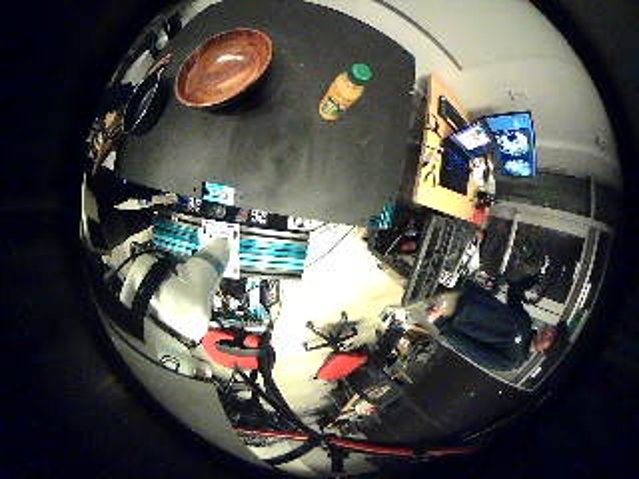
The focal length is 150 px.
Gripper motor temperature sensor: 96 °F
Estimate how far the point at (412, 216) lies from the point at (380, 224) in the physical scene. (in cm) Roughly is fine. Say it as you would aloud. seventy-four centimetres
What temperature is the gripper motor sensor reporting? The gripper motor sensor is reporting 96 °F.
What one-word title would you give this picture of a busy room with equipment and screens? Workshop
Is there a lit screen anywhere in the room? Yes, on the right.
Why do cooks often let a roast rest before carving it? So it keeps its juices.
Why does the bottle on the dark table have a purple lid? The bottle's lid is actually green, not purple.
